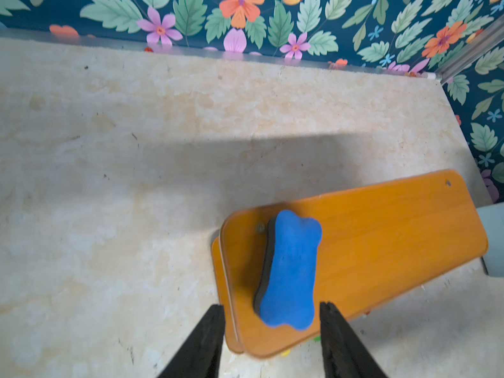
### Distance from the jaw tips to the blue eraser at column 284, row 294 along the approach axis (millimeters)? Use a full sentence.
Along the tool axis, the blue eraser at column 284, row 294 sits beyond the tool tip by 35 millimeters.

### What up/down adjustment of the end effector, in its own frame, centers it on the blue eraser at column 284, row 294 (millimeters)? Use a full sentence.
For the arm to point straight at the blue eraser at column 284, row 294, its up/down shift in gripper coordinates is 31 millimeters down.

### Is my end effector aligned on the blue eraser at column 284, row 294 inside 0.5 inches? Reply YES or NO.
NO

